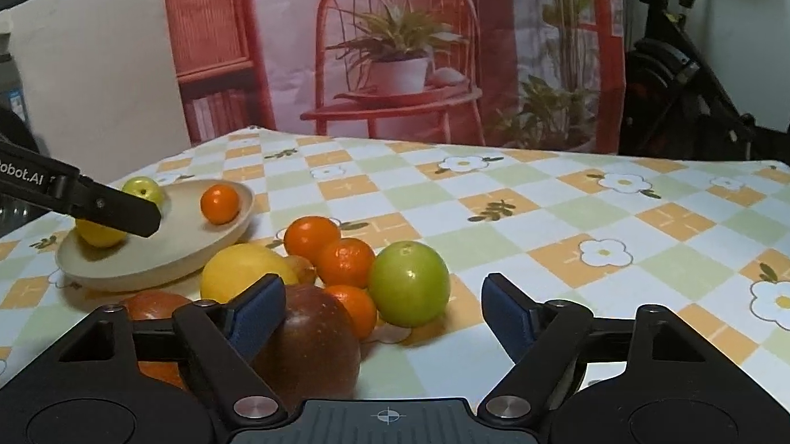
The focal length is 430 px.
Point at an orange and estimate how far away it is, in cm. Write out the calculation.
Pixel: (356, 299)
Edge pixels: (341, 285), (373, 330)
Span in the image = sqrt((373 - 341)^2 + (330 - 285)^2) = 55 px
Actual span: about 2.9 cm
Distance from the camera = focal length * actual span / span in the image = 430 * 2.9 / 55 = 22.7 cm
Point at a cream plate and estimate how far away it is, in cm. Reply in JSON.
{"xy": [79, 257], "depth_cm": 31.8}
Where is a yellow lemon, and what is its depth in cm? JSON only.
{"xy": [238, 265], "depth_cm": 21.7}
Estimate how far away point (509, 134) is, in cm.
114.7
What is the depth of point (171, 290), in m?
0.282
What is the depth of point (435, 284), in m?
0.218
